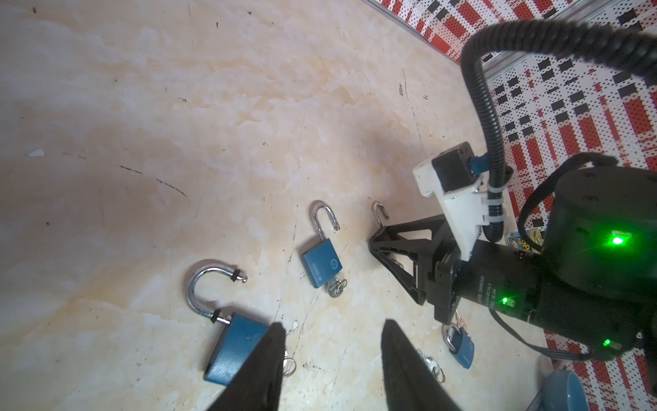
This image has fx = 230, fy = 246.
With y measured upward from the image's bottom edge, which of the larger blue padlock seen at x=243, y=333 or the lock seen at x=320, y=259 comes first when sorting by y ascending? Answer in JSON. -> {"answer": "the larger blue padlock"}
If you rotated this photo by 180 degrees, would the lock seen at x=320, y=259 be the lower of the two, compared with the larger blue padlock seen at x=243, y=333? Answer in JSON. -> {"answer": "yes"}
